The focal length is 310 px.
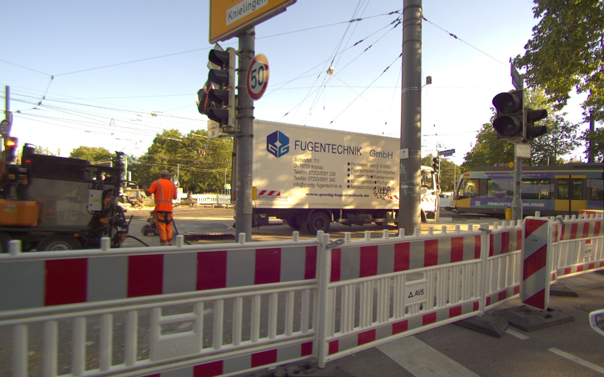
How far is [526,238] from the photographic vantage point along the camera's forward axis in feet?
12.3

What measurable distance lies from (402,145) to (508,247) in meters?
6.21

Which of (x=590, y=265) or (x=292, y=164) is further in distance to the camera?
(x=292, y=164)

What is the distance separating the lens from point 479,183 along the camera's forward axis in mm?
20775

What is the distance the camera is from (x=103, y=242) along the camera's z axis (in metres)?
5.99

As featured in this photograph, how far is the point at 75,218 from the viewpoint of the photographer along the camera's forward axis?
5796mm

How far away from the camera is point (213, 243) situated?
8043mm

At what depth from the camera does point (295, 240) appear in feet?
28.6

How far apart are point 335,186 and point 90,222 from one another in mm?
6799

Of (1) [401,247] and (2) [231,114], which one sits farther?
(1) [401,247]

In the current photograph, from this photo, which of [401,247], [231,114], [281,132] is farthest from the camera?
[281,132]

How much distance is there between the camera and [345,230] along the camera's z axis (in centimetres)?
1108

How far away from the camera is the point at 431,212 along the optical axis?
12.5 m

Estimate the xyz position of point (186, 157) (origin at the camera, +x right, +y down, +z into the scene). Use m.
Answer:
(-27.88, -7.67, 73.44)

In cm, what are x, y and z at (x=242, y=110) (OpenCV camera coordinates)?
(-93, -115, 462)

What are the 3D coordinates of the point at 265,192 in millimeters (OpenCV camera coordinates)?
(-1168, 47, 9274)

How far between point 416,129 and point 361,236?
3.61 meters

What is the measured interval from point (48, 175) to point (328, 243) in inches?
236

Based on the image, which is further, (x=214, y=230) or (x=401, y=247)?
(x=214, y=230)

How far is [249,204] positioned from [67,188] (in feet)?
12.2

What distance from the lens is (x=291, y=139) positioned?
9578 millimetres

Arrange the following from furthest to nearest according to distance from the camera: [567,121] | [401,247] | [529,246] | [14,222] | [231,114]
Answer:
[567,121] > [401,247] > [14,222] > [231,114] > [529,246]

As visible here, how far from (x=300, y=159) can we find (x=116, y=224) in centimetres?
532
